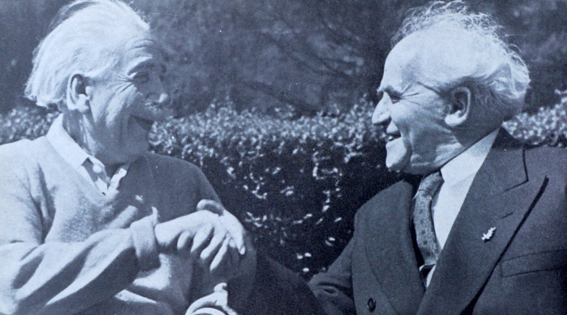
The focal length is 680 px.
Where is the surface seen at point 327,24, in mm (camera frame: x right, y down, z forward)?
(246, -735, 3760)

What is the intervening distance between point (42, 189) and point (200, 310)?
0.98 metres

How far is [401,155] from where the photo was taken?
11.4 feet

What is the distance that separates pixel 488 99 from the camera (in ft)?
11.0

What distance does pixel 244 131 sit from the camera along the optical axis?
3.72 m

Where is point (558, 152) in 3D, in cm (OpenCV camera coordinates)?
(136, -3, 335)

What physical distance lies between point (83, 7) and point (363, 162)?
169 cm

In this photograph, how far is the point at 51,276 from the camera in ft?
10.7

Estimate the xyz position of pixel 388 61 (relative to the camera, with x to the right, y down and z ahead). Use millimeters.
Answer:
(552, -507, 3576)

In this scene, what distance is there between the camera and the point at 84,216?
3.35 m

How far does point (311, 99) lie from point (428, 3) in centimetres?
83

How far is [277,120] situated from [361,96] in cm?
48

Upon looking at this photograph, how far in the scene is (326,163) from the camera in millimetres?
3693

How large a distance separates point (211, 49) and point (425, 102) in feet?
3.90

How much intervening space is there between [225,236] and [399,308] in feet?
3.10

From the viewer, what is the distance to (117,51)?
136 inches

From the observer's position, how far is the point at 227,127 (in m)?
3.70

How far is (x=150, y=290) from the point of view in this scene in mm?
3377
